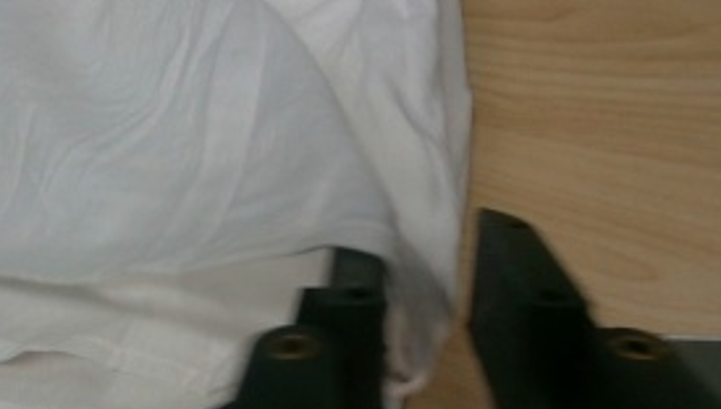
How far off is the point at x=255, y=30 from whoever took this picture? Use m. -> Around 0.245 m.
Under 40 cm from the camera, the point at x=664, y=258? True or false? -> True.
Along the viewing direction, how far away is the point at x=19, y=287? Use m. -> Around 0.196 m.
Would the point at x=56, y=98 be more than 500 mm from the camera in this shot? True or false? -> False.
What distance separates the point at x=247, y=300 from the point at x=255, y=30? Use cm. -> Around 12.2 cm.
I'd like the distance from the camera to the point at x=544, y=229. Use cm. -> Around 19.9 cm.
